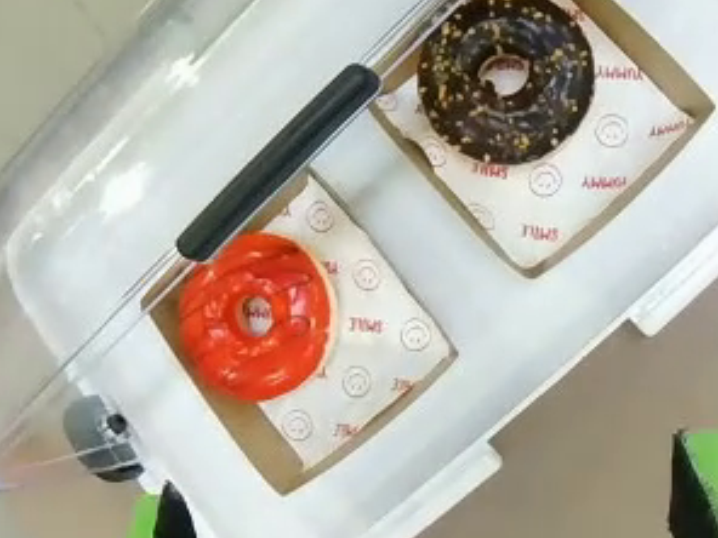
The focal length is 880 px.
Operator: How wide do my fingers need to spread to hold the red-glazed donut near (248, 364)?
Robot: 8.6 cm
